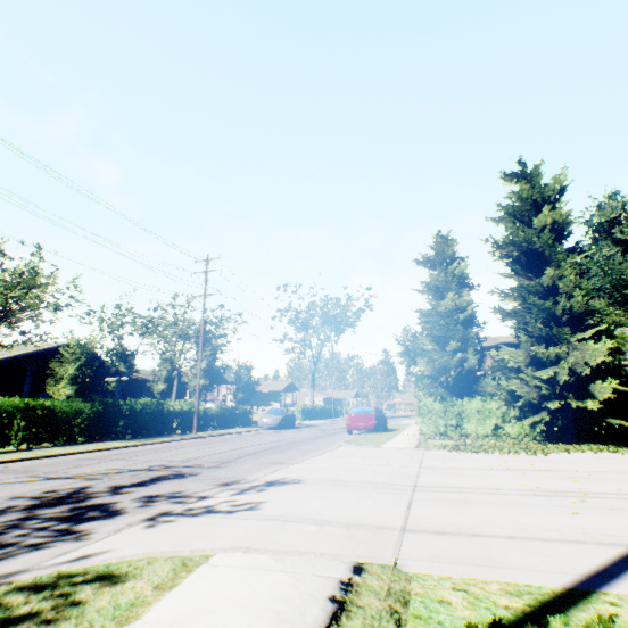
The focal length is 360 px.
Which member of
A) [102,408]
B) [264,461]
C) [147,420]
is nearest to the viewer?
[264,461]

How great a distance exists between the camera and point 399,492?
6373mm

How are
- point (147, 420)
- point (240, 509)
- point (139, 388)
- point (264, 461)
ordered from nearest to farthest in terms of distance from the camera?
1. point (240, 509)
2. point (264, 461)
3. point (147, 420)
4. point (139, 388)

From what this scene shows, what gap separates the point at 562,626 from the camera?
2.30m

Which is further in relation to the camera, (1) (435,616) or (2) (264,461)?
(2) (264,461)

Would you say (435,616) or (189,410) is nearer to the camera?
(435,616)

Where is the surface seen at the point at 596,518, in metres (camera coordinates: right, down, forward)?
(3.72, 2.69, 4.67)

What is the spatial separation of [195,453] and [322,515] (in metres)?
9.45

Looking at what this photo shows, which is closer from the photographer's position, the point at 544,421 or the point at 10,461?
the point at 10,461

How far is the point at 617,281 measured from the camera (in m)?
51.8

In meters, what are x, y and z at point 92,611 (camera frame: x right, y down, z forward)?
(-1.54, 2.08, 2.59)

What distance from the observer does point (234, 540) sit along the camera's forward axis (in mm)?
4026

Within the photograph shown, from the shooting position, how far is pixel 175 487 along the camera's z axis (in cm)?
711

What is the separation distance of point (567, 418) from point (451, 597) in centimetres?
1432

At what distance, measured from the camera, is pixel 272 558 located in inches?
135

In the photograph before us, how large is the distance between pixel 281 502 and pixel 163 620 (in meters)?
3.33

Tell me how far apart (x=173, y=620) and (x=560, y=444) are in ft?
48.4

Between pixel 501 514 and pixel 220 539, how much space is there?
3.72 meters

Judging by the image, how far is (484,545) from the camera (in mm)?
3851

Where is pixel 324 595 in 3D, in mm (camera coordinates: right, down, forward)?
(84, 2109, 2723)

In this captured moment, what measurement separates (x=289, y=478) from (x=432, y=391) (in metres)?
14.2

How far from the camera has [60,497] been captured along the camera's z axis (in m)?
6.52

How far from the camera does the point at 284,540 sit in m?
4.01
